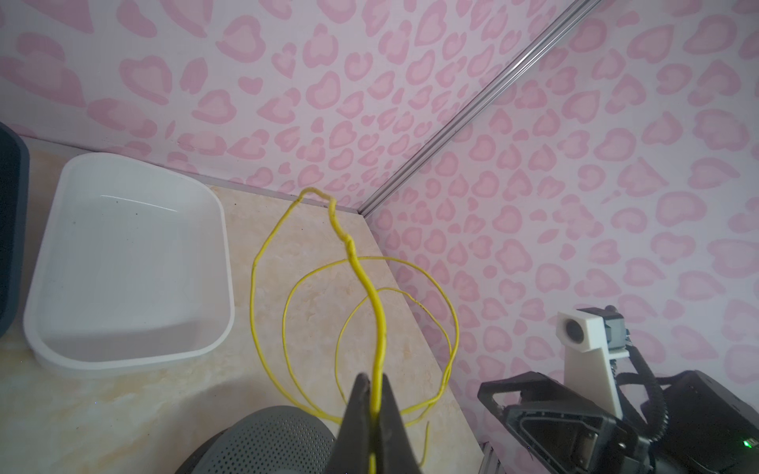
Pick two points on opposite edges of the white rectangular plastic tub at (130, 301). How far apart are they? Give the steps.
Real span ≈ 24.7 cm
Edge pixels: (114, 374), (165, 169)
Span in the image = √((165 - 114)² + (374 - 169)²) = 211 px
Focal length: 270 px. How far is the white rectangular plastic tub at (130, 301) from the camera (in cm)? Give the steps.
Depth = focal length · real span / span in the image = 270 · 24.7 / 211 = 31.6 cm
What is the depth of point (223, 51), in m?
0.379
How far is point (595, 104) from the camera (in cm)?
62.4
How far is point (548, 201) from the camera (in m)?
0.671
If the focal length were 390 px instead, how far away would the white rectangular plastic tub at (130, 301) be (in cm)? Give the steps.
Depth = focal length · real span / span in the image = 390 · 24.7 / 211 = 45.7 cm
